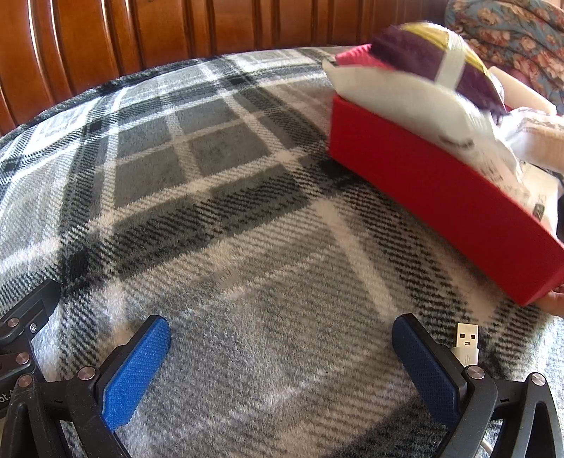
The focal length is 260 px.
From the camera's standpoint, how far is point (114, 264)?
0.120m

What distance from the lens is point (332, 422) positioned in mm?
79

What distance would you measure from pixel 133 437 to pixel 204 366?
0.047m

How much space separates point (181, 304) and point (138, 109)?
230 mm

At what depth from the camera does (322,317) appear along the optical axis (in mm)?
105

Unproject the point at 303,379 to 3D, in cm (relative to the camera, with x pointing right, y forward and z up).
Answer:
(0.7, 9.0, -5.5)

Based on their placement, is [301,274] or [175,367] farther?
[301,274]

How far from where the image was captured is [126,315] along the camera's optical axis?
10.3 cm

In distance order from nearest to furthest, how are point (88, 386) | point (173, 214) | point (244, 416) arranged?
point (88, 386) < point (244, 416) < point (173, 214)

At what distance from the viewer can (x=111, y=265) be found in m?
0.119

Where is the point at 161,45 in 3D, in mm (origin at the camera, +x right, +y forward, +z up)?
(-180, 277, 281)

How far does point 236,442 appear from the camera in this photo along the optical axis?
0.073m

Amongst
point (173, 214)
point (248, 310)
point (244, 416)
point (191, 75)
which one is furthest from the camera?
point (191, 75)

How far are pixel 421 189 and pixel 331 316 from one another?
0.079 m

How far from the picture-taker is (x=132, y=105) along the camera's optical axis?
232 millimetres

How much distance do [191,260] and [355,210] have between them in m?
0.091

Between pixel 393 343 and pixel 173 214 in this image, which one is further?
pixel 173 214

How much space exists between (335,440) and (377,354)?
0.130ft

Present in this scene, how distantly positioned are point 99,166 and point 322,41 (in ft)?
1.468

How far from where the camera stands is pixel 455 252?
125 millimetres

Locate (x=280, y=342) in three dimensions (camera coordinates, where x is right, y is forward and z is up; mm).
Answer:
(-2, 99, -42)

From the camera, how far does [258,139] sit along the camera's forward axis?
7.27 inches

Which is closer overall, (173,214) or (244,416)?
(244,416)
